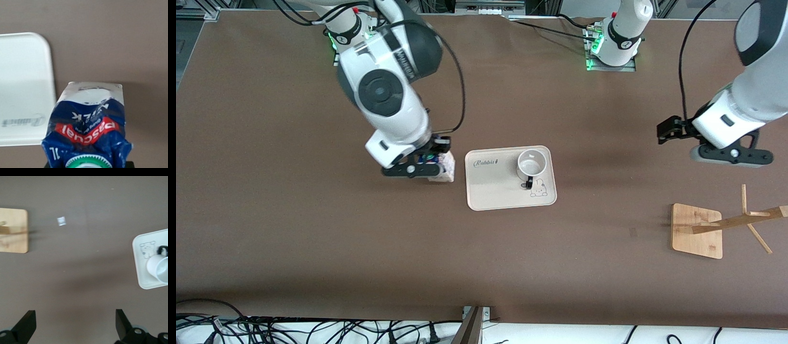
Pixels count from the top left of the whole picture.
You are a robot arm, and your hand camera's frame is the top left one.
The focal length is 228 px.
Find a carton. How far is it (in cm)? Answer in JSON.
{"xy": [87, 131], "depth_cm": 16.8}
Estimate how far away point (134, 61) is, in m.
0.42
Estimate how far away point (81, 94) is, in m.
0.22
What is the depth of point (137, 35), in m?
0.41
